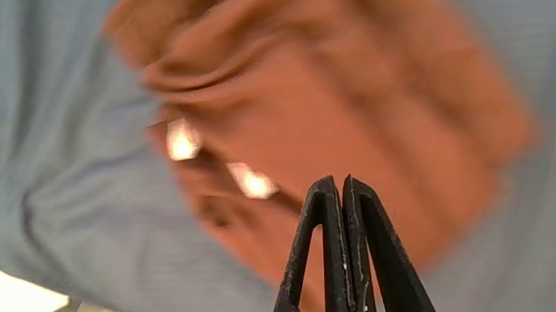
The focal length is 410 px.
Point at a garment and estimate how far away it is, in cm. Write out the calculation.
Pixel: (325, 71)
Edge pixels: (151, 127), (533, 127)
Size in the image = 533 - 151 = 382 px
Real size: about 27.9 cm
Distance from the camera = focal length * real size / size in the image = 410 * 27.9 / 382 = 29.9 cm
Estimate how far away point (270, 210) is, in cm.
28.5
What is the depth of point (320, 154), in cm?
28.0
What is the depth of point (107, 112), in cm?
35.9
